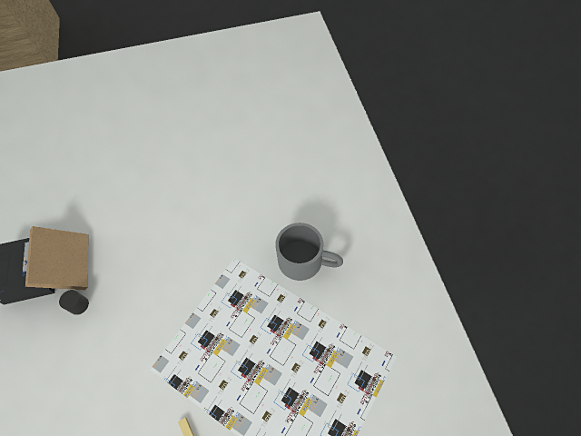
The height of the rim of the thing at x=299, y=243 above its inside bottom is 56 millimetres.
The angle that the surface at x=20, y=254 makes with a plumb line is 90°.
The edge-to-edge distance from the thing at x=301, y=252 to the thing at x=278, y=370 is 19 millimetres.
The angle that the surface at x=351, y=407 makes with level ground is 0°.
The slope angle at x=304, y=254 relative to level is 0°.
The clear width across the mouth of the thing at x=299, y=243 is 64 millimetres.
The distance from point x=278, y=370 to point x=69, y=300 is 336 millimetres.
